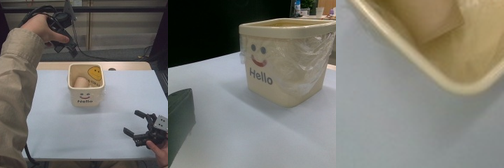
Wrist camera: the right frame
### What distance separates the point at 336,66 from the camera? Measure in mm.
411

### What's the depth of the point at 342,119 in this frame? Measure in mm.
413

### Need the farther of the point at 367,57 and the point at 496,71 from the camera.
point at 367,57

